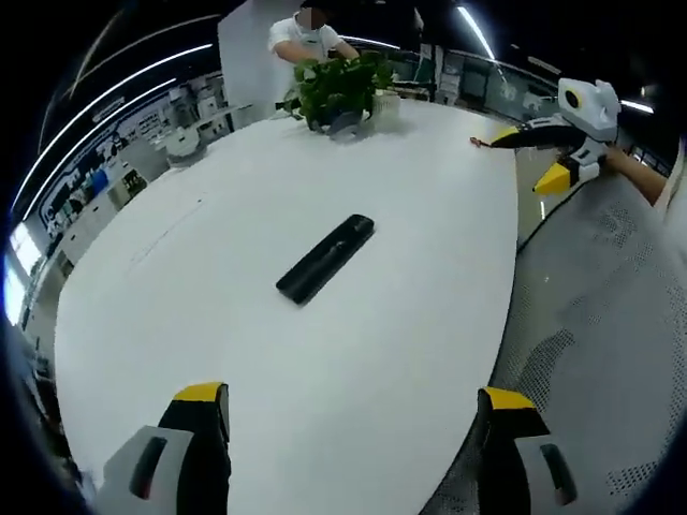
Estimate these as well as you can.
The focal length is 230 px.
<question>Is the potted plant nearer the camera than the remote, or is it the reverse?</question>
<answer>It looks like the remote is nearer.</answer>
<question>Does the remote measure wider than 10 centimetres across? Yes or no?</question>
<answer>no</answer>
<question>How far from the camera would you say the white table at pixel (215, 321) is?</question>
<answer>I'd say 22.4 centimetres.</answer>
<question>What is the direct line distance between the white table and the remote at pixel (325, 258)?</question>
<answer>Approximately 15.2 centimetres.</answer>
